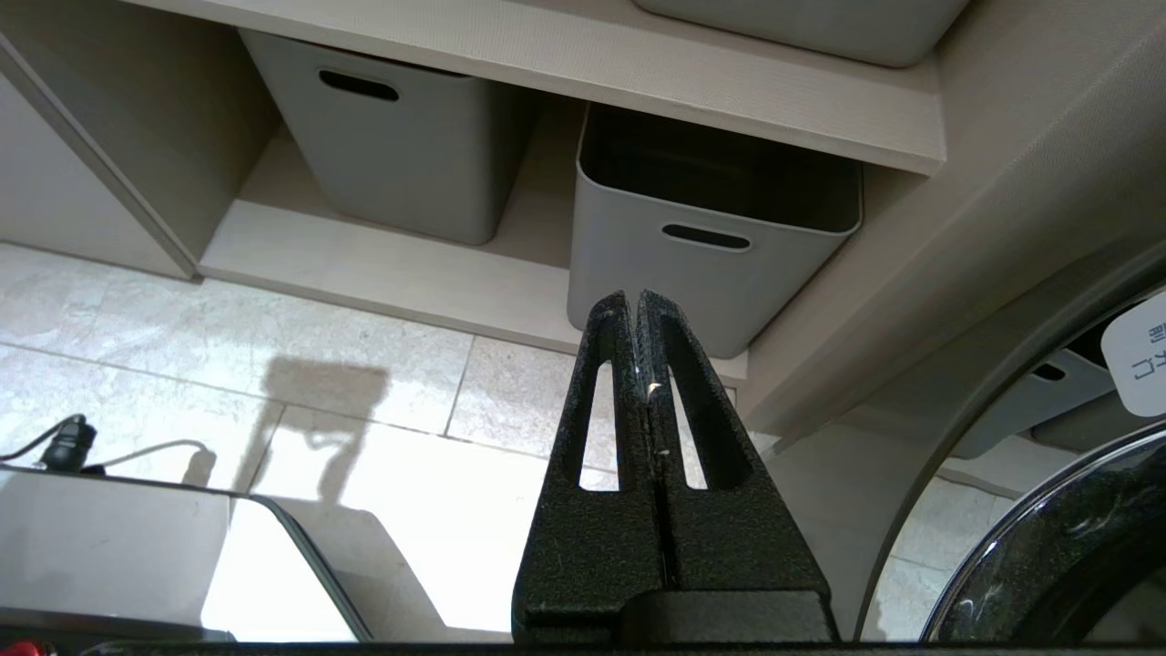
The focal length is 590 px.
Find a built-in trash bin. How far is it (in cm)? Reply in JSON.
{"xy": [759, 189], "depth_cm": 75.7}
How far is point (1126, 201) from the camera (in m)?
0.325
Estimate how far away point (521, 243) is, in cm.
81.2
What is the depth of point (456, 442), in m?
0.731
